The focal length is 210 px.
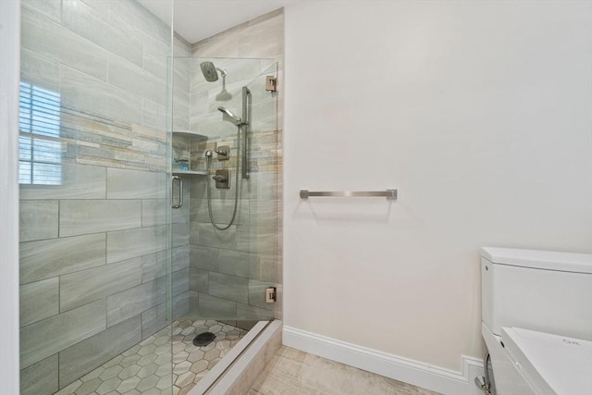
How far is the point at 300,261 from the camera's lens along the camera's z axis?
4.48 ft

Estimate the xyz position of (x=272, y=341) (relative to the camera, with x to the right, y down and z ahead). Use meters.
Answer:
(-0.14, 0.86, 1.27)

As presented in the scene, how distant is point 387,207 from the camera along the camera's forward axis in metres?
1.14

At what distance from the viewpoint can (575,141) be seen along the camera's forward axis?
853 millimetres

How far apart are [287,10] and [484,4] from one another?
107cm

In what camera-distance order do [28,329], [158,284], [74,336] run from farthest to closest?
[158,284] → [74,336] → [28,329]

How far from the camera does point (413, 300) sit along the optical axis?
42.9 inches

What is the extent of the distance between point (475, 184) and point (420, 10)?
0.91 m

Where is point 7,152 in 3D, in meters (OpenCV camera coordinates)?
(-0.78, -0.12, 0.57)

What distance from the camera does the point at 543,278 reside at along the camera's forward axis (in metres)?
0.79

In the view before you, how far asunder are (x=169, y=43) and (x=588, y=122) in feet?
6.52

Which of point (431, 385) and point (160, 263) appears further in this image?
point (160, 263)

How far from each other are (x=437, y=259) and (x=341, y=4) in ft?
4.95

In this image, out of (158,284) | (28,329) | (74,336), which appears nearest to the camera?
(28,329)

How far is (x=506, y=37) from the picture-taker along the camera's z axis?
0.94 metres

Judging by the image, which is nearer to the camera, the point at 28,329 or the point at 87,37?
the point at 28,329

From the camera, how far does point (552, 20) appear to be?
34.6 inches

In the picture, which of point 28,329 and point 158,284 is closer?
point 28,329

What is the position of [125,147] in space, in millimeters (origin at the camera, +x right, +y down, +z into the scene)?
(-971, -284, 1205)

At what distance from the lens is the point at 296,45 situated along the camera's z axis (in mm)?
1363

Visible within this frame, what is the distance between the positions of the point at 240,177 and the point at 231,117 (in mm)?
424

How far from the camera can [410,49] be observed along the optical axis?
110 centimetres

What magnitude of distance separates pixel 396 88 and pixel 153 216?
1615 millimetres
